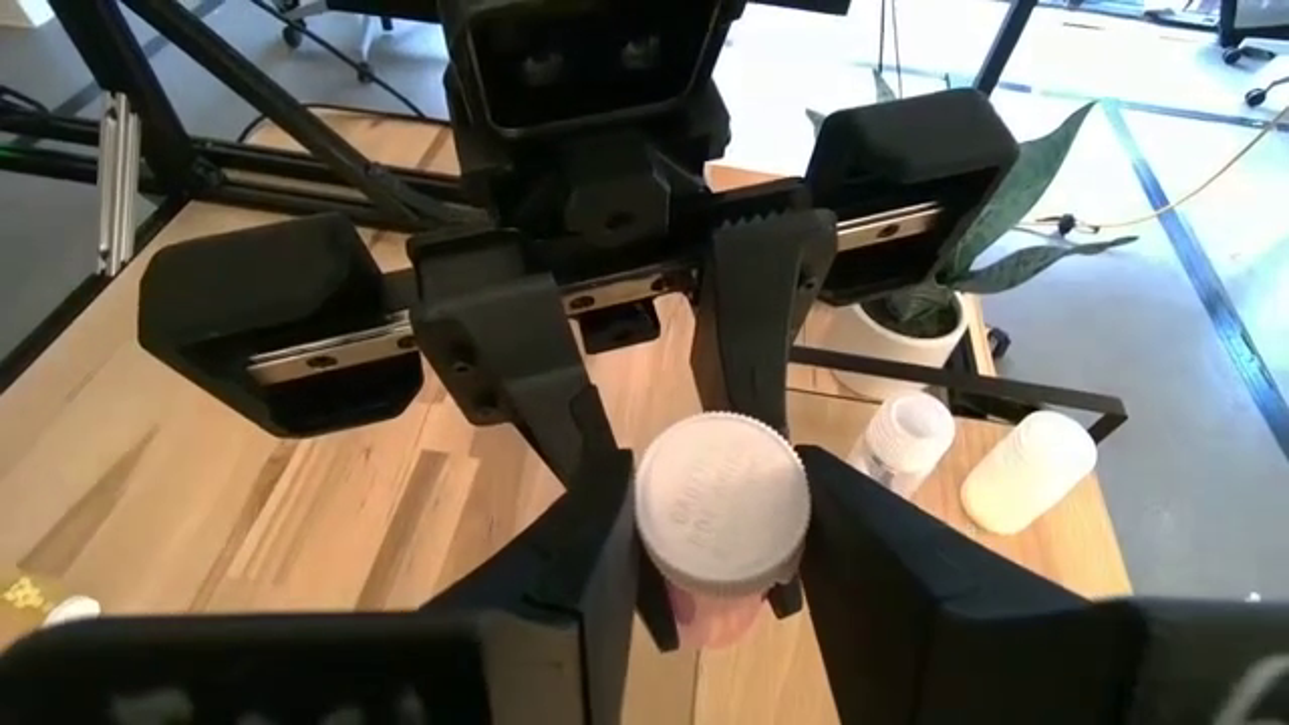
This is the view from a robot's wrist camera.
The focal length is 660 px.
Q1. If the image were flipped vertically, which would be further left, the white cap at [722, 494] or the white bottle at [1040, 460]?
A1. The white cap.

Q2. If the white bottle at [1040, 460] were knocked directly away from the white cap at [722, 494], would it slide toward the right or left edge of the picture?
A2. Right.

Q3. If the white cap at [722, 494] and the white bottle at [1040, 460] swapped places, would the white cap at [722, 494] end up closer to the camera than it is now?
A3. No.

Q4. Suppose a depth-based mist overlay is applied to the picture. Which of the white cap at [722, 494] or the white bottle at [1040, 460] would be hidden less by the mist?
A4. The white cap.

